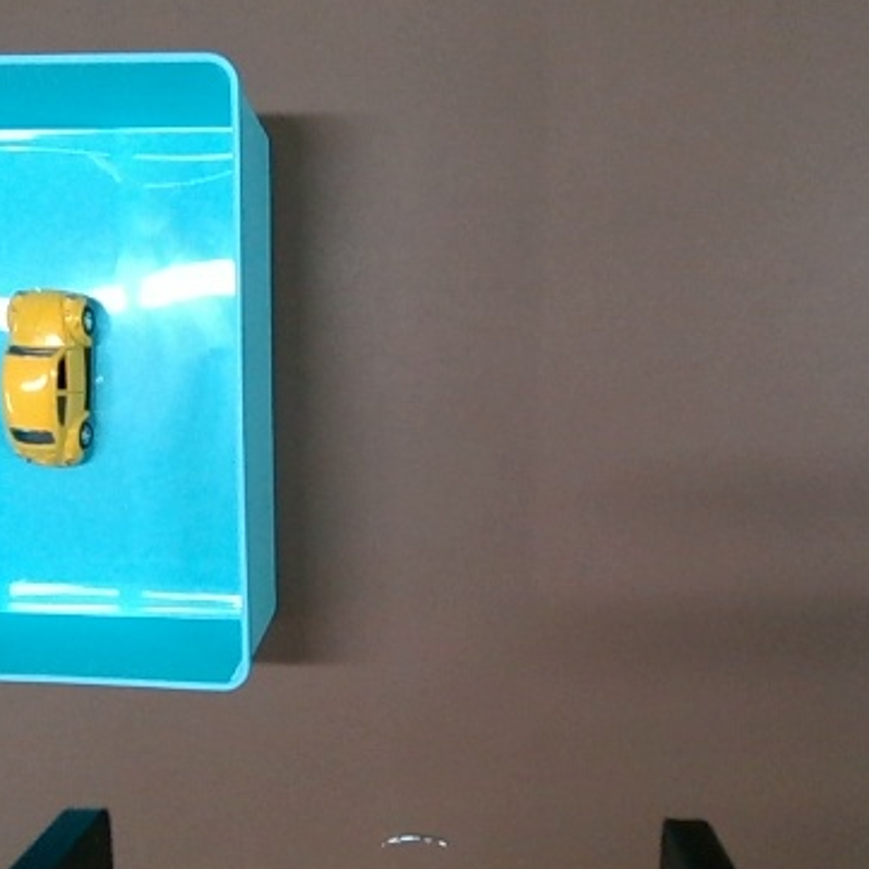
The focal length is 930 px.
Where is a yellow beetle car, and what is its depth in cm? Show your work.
Pixel: (46, 363)
Opposite edges: (45, 464), (49, 291)
Span in the image = √((49 − 45)² + (464 − 291)²) = 173 px
Real span ≈ 10.2 cm
Depth = focal length × real span ÷ span in the image = 930 × 10.2 ÷ 173 = 54.8 cm
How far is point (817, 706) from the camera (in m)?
0.58
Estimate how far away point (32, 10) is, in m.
0.54
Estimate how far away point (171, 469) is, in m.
0.58
